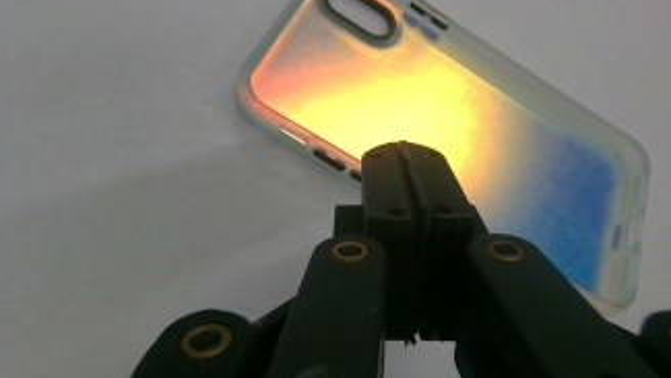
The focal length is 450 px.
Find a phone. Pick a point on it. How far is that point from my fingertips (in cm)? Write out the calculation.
Where the fingertips would meet: pixel (393, 183), depth: about 11.2 cm
Phone: pixel (370, 75), depth: about 15.9 cm
Forward = object depth - fingertip depth = 15.9 - 11.2 = 4.7 cm
Right of the fingertips: about -0.4 cm
Down from the fingertips: about -3.8 cm
Distance = sqrt(forward^2 + right^2 + down^2) = sqrt(4.7^2 + (-0.4)^2 + (-3.8)^2) = 6.1 cm
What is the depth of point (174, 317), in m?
0.12
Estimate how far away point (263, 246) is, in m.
0.13
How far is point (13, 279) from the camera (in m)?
0.11
